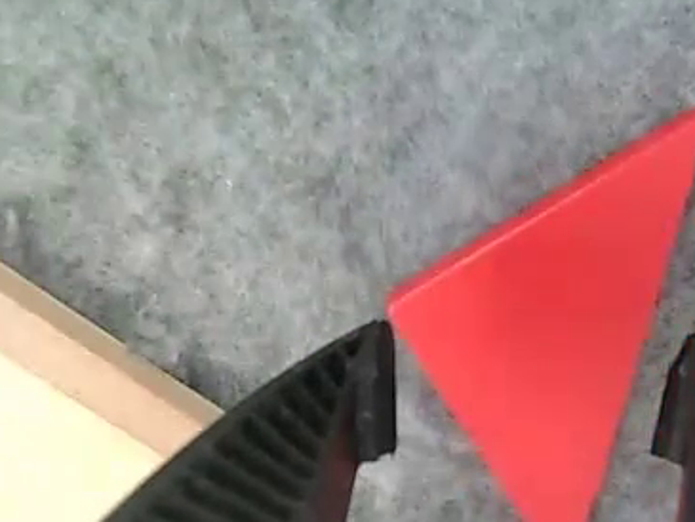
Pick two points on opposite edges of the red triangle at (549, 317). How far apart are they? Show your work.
Physical size ~ 4.9 cm
Opposite edges: (415, 276), (645, 346)
Size in the image = sqrt((645 - 415)**2 + (346 - 276)**2) = 240 px
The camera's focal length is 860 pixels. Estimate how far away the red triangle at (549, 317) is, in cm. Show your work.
Depth = focal length * physical size / size in the image = 860 * 4.9 / 240 = 17.6 cm
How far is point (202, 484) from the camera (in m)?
0.095
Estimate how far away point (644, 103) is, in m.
0.166
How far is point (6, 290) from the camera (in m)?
0.154
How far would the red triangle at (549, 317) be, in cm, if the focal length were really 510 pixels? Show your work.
Depth = focal length * physical size / size in the image = 510 * 4.9 / 240 = 10.4 cm
